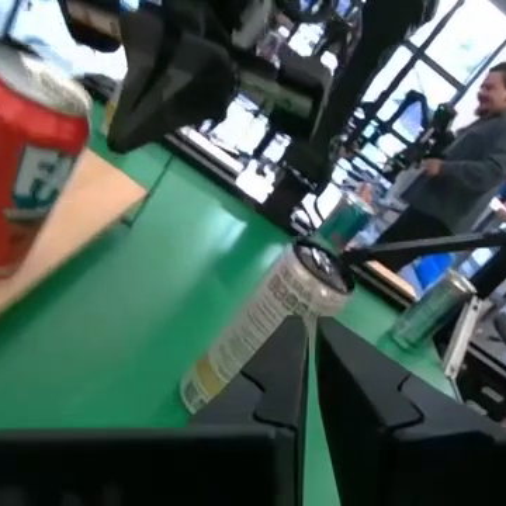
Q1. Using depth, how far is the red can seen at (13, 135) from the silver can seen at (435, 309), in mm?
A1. 647

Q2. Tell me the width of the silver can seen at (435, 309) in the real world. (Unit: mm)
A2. 59

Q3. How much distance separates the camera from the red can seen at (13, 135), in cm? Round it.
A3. 23

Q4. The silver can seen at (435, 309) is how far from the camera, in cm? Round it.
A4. 72

